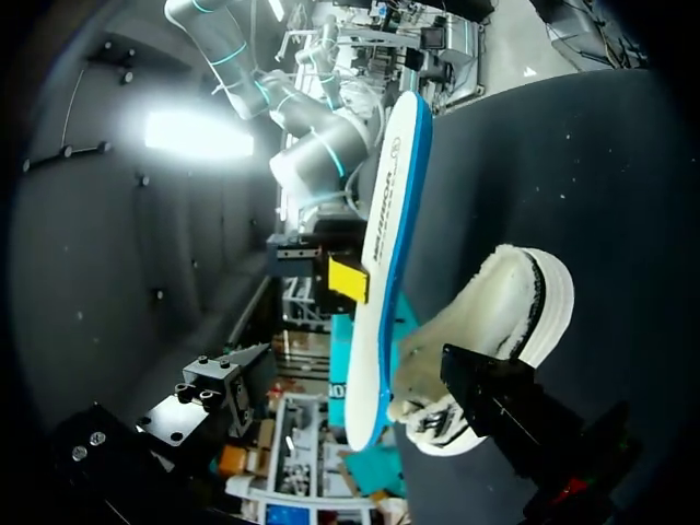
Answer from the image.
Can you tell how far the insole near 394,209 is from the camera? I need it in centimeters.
It's about 10 centimeters away.
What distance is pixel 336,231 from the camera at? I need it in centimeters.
Pixel 336,231 sits about 24 centimeters away.
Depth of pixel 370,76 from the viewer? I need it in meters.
Its depth is about 2.98 meters.
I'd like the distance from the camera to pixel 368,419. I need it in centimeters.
Pixel 368,419 sits about 12 centimeters away.
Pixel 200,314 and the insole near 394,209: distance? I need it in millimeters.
It comes to 4437 millimeters.
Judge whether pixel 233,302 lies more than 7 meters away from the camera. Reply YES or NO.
NO
